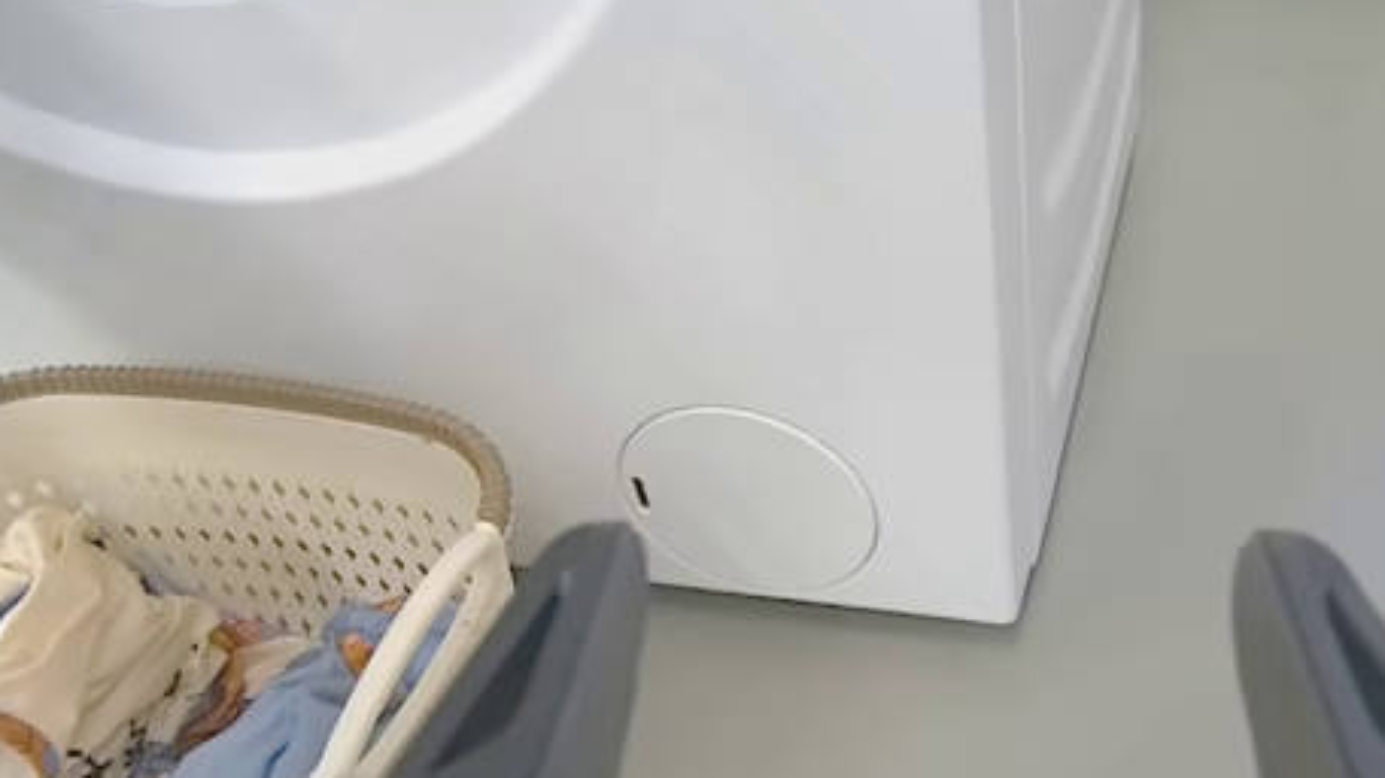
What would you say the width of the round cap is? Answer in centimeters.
10.1
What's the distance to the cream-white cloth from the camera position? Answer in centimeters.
53.1
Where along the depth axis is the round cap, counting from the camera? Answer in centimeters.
57.2
